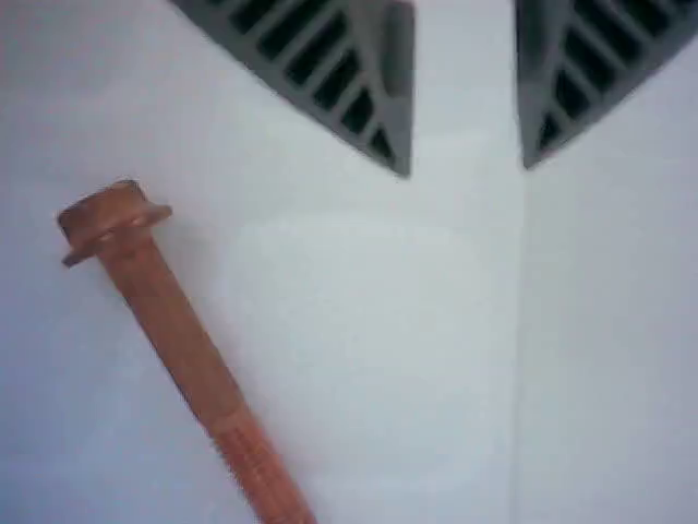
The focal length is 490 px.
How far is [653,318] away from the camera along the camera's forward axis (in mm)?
205

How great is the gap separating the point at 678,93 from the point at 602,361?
0.122 m

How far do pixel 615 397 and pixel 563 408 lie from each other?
21 millimetres

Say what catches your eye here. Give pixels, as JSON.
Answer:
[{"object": "slanting bolt", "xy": [164, 329]}]

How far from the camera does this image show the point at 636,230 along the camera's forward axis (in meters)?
0.211

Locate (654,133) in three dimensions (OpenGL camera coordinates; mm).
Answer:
(133, 55, -215)

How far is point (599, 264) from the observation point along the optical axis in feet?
0.693

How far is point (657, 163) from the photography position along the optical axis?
0.699 ft

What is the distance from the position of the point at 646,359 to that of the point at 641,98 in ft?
0.370

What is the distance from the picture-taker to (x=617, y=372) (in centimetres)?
20.4

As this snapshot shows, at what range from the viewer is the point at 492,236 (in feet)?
0.722

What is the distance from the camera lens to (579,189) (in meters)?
0.217

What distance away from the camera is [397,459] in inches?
8.24

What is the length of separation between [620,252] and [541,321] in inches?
1.74

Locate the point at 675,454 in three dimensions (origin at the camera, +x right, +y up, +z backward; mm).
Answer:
(129, -76, -194)
